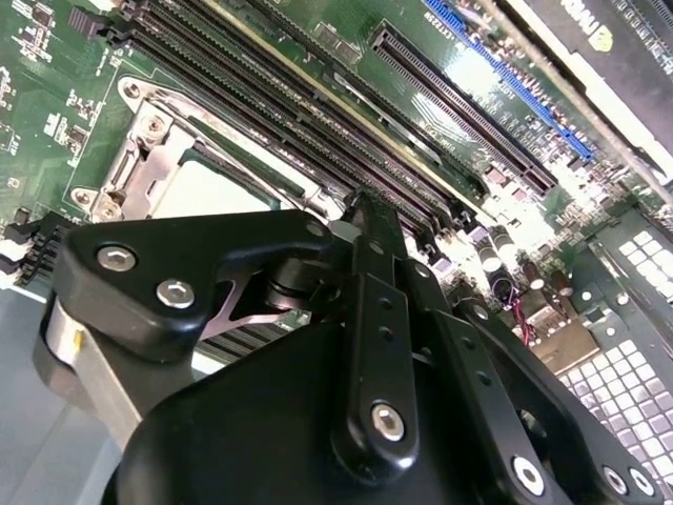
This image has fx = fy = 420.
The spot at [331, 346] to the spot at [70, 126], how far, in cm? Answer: 14.2
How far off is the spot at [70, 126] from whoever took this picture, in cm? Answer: 15.9
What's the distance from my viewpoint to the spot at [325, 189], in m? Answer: 0.173
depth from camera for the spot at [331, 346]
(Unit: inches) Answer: 3.4
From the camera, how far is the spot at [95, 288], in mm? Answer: 70
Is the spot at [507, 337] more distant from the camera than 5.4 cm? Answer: Yes
